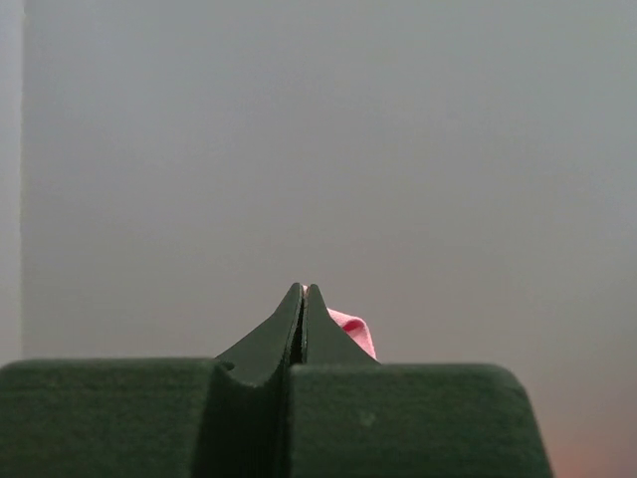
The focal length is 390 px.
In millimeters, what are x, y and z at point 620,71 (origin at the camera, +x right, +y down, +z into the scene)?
(405, -233, 522)

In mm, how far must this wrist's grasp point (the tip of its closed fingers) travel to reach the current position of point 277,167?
407

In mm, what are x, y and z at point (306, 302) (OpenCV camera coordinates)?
(-5, 18, 122)

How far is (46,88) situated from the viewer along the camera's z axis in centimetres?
46.5

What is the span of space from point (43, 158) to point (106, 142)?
3.25 inches

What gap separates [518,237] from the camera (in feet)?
1.983

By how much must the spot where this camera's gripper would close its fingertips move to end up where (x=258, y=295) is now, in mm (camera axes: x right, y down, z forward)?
(-91, 61, 455)

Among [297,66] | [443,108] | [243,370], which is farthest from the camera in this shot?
[443,108]

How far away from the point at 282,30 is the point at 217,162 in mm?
184

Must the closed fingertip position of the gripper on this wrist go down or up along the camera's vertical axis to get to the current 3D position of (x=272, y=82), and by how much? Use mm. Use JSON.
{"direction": "up", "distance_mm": 222}

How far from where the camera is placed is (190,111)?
1.612 ft

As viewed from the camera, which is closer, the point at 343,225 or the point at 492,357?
the point at 343,225

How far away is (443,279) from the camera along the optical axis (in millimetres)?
622

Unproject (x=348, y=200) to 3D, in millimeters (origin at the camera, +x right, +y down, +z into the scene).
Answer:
(40, -62, 561)

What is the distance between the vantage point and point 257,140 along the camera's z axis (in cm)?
51.5

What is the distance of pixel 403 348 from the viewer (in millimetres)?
660

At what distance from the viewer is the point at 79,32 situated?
1.476 ft

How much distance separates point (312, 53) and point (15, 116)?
1.198 ft

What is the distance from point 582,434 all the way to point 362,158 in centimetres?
71.3

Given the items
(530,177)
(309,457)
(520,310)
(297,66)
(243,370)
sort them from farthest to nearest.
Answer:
(520,310), (530,177), (297,66), (243,370), (309,457)

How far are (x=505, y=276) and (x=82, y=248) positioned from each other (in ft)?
2.125

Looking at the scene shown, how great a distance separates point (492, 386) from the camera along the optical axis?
3.2 cm

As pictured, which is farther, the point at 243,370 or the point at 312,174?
the point at 312,174

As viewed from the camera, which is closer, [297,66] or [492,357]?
[297,66]

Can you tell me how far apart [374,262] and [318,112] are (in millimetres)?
238

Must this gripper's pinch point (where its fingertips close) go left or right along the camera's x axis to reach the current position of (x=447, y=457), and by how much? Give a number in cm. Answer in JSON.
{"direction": "right", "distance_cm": 1.6}

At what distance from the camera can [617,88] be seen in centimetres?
53.0
